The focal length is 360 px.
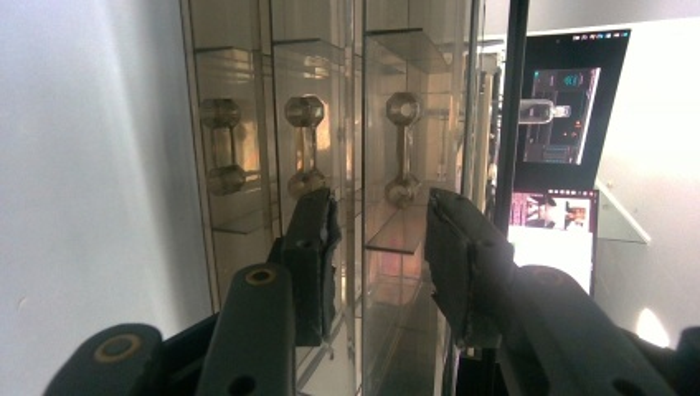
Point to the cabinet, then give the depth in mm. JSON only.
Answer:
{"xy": [273, 124], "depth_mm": 128}

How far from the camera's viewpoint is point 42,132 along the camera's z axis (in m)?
0.097

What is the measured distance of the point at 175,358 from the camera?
0.062 meters

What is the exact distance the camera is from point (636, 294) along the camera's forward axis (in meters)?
2.658

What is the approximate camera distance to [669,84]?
1.955 metres

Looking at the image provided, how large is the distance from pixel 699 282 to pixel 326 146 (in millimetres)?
3393

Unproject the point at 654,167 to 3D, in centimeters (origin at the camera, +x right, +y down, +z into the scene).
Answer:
(190.5, -18.7, 222.2)

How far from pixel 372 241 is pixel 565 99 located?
5.050 feet

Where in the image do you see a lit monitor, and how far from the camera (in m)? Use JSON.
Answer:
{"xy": [567, 116], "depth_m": 1.384}

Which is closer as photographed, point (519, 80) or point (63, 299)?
point (63, 299)

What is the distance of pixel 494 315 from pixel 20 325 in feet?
0.399

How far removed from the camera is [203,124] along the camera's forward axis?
5.37 inches

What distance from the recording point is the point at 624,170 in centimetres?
232.2

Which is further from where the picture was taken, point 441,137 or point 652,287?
point 652,287

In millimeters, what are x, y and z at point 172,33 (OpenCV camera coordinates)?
(-65, -61, 132)

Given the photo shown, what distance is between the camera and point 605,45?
1238mm

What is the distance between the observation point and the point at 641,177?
89.98 inches

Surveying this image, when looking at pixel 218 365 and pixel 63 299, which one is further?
pixel 63 299

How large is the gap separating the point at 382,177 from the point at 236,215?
72 millimetres
